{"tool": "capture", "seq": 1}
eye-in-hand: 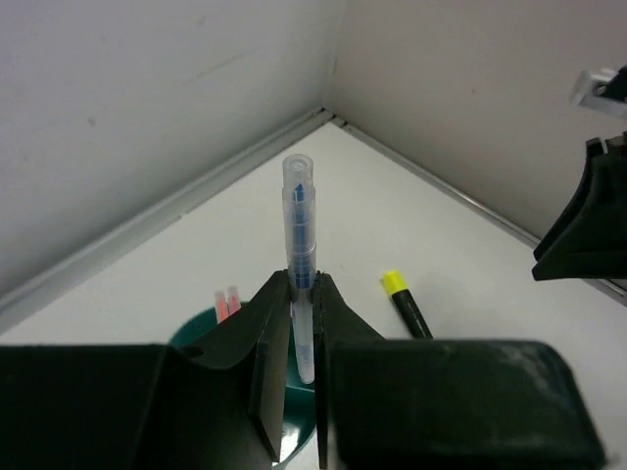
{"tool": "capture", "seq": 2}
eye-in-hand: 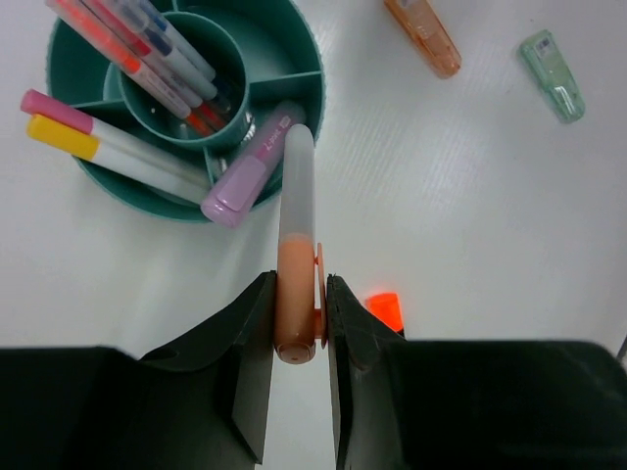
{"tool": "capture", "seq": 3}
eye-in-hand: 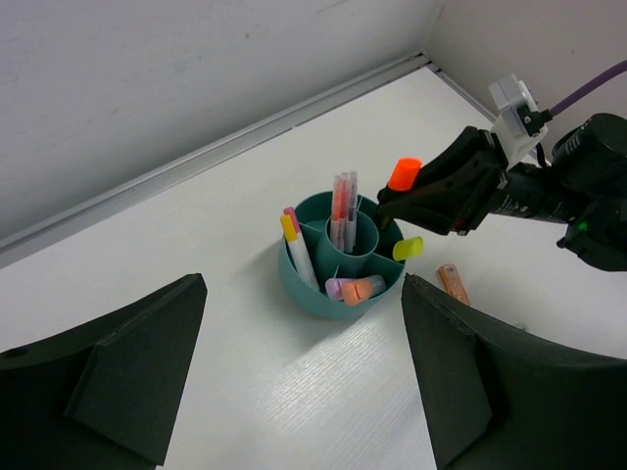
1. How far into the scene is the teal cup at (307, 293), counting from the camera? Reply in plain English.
I'd say 434 millimetres.
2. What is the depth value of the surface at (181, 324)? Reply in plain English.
About 127 millimetres from the camera.
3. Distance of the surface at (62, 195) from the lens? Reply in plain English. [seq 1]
447 millimetres or so.
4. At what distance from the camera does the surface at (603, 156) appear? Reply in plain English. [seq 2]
It's 361 millimetres away.
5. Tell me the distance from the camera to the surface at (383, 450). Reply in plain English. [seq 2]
Its depth is about 48 millimetres.
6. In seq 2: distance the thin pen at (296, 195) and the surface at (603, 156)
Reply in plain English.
350 millimetres or so.
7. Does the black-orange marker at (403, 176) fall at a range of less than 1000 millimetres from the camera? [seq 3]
Yes.
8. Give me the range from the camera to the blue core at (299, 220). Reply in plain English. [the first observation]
It's 117 millimetres away.
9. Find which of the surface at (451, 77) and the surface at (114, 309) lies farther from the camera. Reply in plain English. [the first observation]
I think the surface at (451, 77).
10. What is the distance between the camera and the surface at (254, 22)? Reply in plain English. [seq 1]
I'd say 546 millimetres.
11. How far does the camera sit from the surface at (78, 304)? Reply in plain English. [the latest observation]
446 millimetres from the camera.
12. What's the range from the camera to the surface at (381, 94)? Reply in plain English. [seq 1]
Looks like 772 millimetres.
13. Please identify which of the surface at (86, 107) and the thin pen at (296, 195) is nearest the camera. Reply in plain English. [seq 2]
Pretty sure it's the thin pen at (296, 195).
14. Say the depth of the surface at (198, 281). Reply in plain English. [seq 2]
319 millimetres or so.
